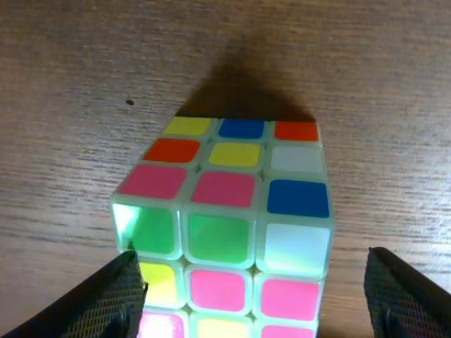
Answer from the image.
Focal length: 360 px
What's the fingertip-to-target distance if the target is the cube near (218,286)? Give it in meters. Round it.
0.01
